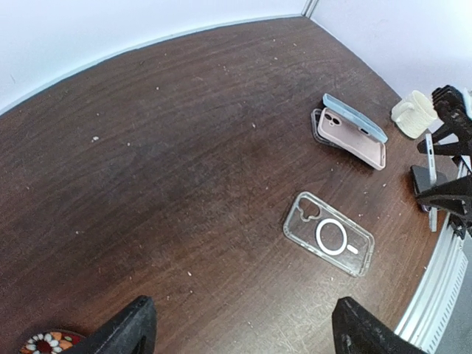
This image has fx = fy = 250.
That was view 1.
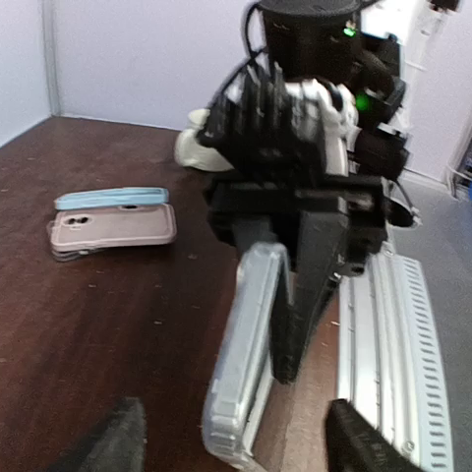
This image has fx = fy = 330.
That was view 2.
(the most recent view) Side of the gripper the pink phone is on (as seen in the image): left
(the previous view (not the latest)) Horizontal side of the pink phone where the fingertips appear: left
